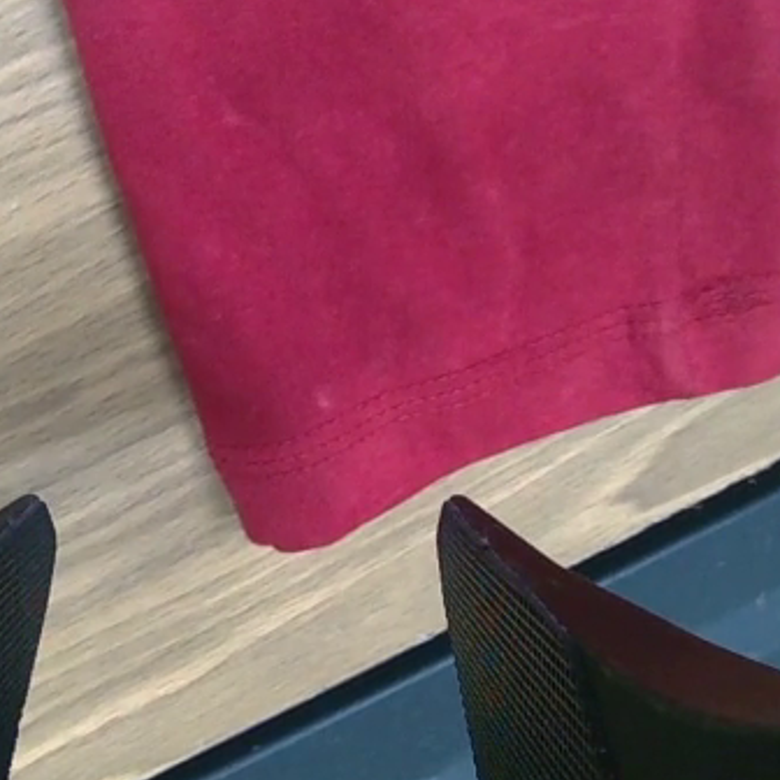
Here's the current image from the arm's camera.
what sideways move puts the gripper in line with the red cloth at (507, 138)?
Maybe 5.0 cm right.
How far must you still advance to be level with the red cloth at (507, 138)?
Roughly 6.8 cm.
